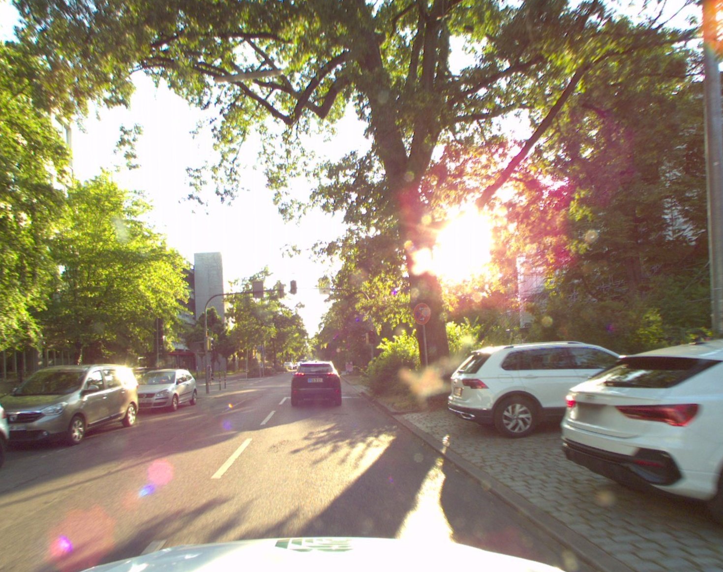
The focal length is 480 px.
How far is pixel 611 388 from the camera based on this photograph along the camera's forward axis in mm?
4612

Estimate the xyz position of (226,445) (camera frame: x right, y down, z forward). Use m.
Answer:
(-2.54, 2.92, 8.40)

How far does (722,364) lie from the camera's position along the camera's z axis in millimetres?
4315

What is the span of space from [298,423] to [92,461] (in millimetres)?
5182

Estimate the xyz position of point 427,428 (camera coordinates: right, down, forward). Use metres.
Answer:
(1.39, 3.07, 10.32)

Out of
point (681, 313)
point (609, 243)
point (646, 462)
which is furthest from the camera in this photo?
point (609, 243)

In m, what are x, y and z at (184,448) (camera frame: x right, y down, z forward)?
(-3.30, 2.94, 8.22)

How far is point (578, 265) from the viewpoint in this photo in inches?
1178

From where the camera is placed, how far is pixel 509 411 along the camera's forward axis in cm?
851

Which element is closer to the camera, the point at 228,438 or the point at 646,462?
the point at 646,462

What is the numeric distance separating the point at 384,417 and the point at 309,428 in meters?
2.96

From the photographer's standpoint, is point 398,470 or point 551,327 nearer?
point 398,470

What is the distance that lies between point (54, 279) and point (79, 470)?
7629mm

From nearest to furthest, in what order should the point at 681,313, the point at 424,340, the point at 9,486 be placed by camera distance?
1. the point at 9,486
2. the point at 424,340
3. the point at 681,313

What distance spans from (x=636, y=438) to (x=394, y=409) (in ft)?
32.5

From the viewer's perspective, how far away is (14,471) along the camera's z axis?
6.67 metres

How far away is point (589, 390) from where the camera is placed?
4.77 metres

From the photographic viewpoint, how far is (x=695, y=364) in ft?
14.3

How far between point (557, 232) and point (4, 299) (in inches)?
569

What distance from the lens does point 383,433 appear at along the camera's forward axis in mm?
9930

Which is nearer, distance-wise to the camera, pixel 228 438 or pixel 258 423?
pixel 228 438

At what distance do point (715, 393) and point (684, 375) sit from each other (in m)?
0.24

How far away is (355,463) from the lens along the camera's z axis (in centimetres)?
694
